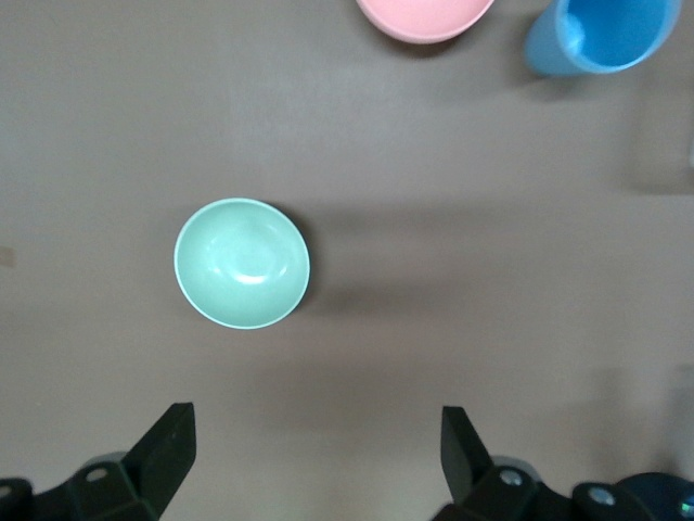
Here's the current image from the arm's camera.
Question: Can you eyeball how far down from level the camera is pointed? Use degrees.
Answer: 75°

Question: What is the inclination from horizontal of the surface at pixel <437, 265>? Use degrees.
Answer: 0°

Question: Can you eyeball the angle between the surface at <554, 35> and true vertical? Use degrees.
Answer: 4°

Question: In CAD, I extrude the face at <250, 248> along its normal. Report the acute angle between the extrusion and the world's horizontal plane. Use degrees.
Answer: 85°

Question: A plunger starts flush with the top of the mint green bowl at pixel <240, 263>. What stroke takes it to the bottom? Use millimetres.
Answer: 40 millimeters

